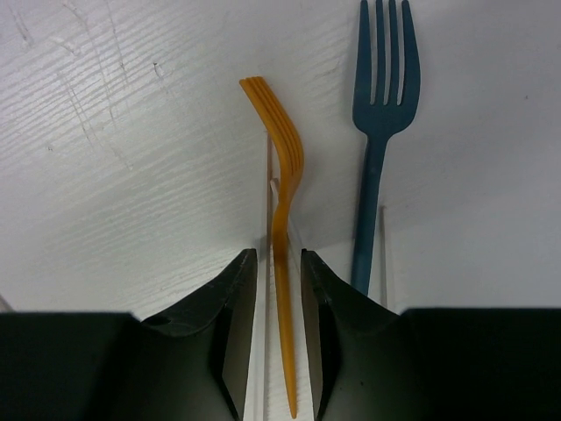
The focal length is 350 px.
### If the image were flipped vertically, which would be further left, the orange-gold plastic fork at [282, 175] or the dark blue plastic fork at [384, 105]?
the orange-gold plastic fork

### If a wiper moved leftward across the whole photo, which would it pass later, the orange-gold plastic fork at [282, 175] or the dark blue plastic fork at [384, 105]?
the orange-gold plastic fork

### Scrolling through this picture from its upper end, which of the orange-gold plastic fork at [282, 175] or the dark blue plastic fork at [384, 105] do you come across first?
the dark blue plastic fork

